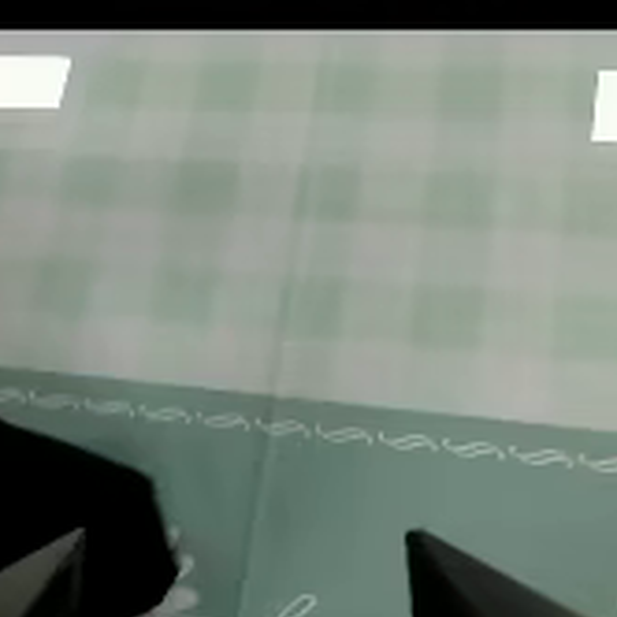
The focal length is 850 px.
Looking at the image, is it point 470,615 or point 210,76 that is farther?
point 210,76

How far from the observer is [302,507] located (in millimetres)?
464

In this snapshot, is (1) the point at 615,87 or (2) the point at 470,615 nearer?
(2) the point at 470,615

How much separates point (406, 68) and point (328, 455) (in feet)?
0.86

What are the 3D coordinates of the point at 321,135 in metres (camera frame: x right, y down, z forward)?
(0.008, -0.111, 0.567)

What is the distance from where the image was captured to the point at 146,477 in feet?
1.58

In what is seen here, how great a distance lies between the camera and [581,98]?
21.80 inches

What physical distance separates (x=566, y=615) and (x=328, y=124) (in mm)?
456

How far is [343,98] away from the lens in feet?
1.88

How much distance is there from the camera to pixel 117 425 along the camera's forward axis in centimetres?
50.0

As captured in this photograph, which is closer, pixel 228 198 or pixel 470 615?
pixel 470 615

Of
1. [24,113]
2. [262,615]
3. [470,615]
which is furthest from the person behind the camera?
[24,113]

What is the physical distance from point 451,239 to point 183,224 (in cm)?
16.9

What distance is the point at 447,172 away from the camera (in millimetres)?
543

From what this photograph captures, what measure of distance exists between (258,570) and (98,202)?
0.882 ft

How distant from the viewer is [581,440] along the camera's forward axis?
0.46 metres

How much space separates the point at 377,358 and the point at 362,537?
105mm

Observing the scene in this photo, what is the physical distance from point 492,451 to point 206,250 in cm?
21.6

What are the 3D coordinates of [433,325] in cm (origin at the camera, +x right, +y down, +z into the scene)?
(7.2, 1.0, 50.5)

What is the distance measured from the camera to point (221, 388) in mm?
502

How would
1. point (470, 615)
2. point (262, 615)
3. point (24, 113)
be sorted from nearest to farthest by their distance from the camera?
1. point (470, 615)
2. point (262, 615)
3. point (24, 113)

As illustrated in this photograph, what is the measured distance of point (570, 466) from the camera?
1.502ft

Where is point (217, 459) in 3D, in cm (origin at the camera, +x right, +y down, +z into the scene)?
(-5.2, 8.6, 48.2)
